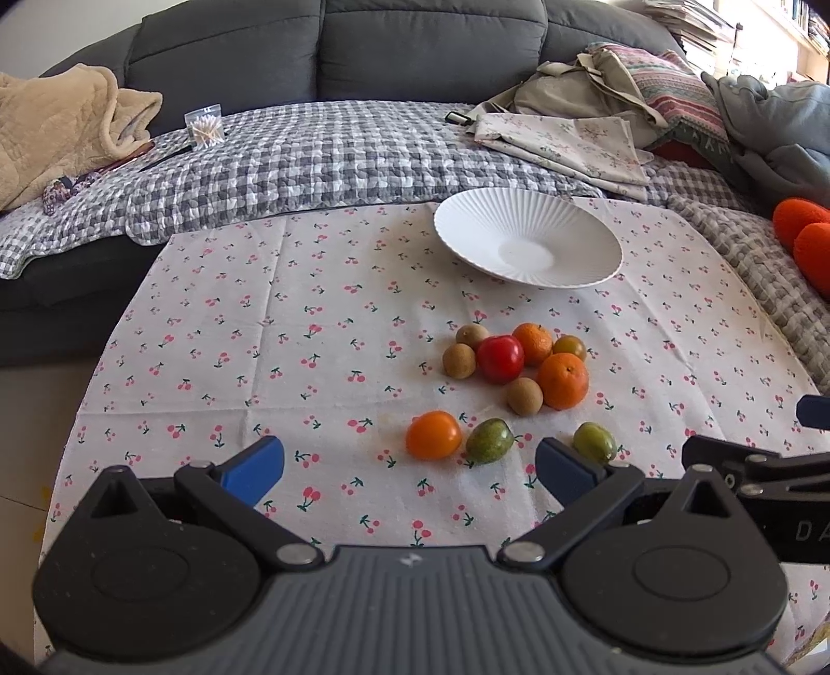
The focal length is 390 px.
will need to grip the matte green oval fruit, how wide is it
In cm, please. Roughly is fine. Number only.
4
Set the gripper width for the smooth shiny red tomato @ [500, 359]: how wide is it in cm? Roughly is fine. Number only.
4
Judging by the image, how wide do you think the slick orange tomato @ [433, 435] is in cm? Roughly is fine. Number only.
4
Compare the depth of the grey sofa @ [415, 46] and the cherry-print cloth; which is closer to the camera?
cherry-print cloth
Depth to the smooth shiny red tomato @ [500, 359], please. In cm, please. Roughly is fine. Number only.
29
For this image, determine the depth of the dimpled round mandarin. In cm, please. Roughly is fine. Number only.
27
